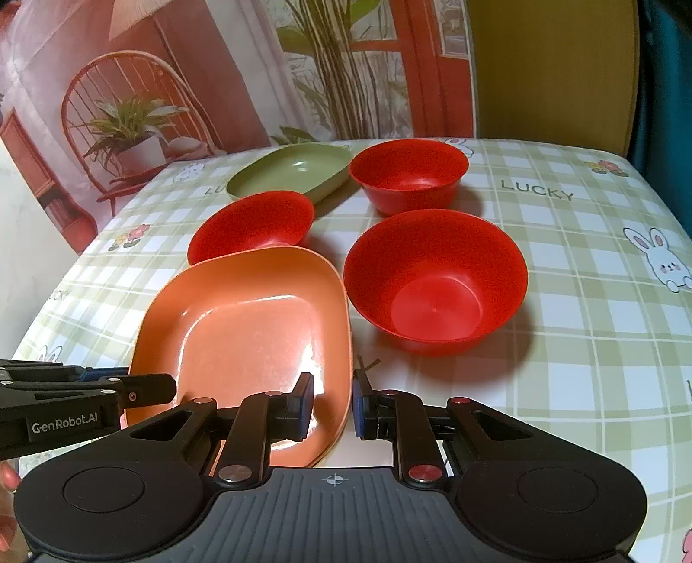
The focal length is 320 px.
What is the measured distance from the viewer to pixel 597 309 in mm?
200

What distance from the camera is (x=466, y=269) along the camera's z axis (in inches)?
9.45

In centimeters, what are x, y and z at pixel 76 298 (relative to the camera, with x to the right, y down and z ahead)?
(-40.1, -0.7, 38.0)

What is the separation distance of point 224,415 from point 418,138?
1.869 feet

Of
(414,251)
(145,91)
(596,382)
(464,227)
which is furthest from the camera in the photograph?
(145,91)

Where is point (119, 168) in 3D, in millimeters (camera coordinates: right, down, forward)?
(-579, -360, 668)

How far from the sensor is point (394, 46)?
0.389 metres

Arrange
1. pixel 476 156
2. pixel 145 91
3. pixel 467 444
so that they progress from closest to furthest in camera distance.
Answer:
1. pixel 467 444
2. pixel 476 156
3. pixel 145 91

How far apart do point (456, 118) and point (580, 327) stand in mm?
425

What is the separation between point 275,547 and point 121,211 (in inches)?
27.75

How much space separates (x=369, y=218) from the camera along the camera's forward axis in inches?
13.06

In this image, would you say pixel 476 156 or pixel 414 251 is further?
pixel 476 156

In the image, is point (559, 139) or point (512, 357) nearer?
point (512, 357)

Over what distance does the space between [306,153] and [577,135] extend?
0.495 m

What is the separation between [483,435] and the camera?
66 mm

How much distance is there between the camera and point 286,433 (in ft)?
0.298

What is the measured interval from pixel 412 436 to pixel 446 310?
0.586 feet

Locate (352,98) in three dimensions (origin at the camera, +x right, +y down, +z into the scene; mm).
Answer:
(31, -362, 489)

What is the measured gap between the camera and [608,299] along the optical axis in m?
0.202

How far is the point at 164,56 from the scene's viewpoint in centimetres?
42.3

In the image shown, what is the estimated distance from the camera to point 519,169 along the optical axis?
349 millimetres

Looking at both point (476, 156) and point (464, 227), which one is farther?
point (476, 156)

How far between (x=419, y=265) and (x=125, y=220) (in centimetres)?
54.4
